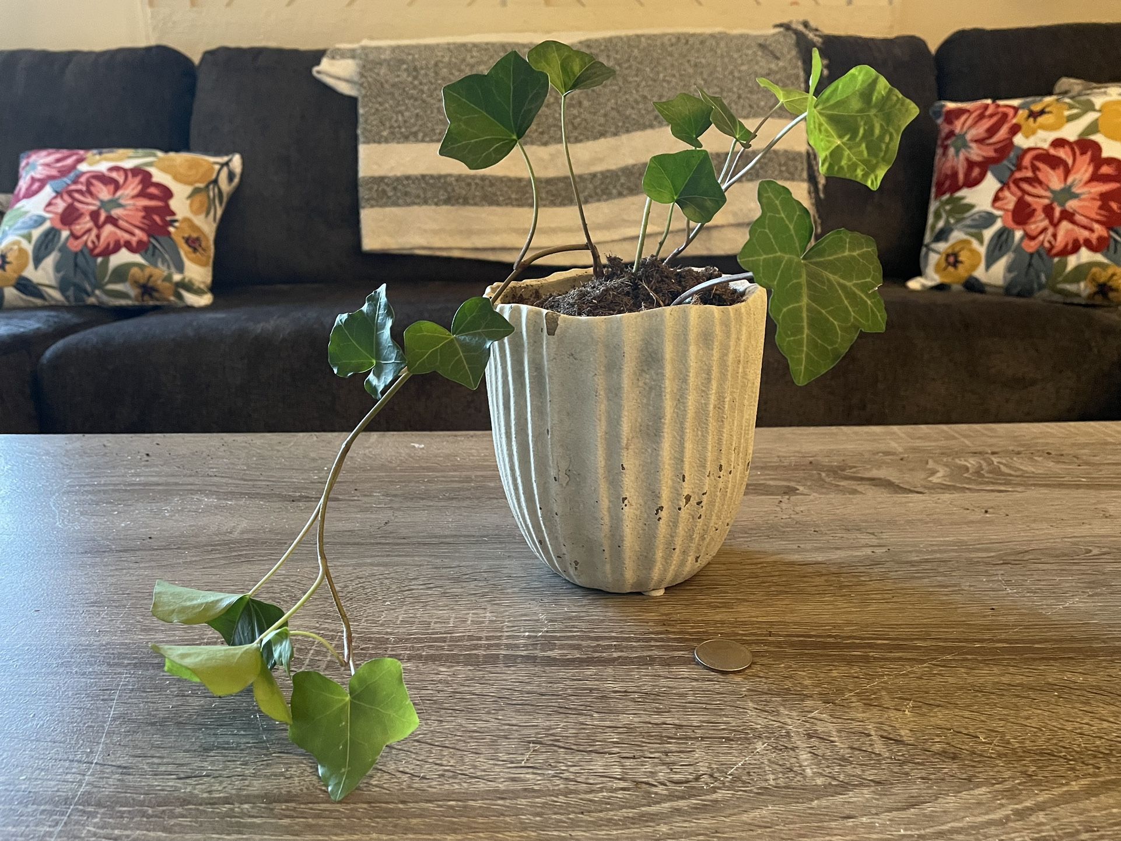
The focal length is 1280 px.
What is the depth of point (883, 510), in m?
0.743
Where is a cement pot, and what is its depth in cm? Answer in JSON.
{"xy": [626, 433], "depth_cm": 59.9}
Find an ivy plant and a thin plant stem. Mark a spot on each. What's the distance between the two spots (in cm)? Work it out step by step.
Ivy plant: pixel (459, 350), depth ~ 57.3 cm
Thin plant stem: pixel (324, 511), depth ~ 57.8 cm
Gap in the image plane ~ 9.5 cm
Depth gap = 57.8 - 57.3 = 0.5 cm
Total distance = sqrt(gap in the image plane**2 + depth gap**2) = sqrt(9.5**2 + 0.5**2) = 9.5 cm
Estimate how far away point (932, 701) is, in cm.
55.7
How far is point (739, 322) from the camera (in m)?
0.594
